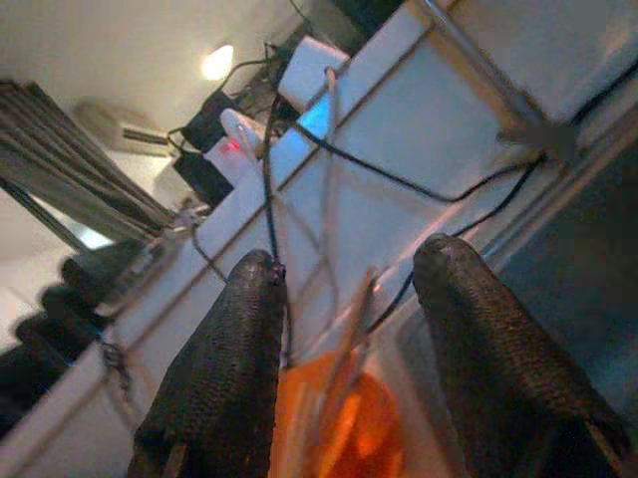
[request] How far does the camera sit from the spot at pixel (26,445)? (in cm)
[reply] Its depth is about 52.8 cm.
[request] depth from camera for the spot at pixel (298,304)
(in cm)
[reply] Close to 48.4 cm.
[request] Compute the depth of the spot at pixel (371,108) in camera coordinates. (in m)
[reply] It's roughly 0.445 m from the lens.
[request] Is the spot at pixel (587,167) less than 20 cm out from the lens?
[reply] no
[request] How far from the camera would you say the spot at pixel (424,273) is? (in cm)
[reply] Estimated at 9.7 cm.
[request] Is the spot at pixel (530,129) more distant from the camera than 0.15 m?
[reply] yes
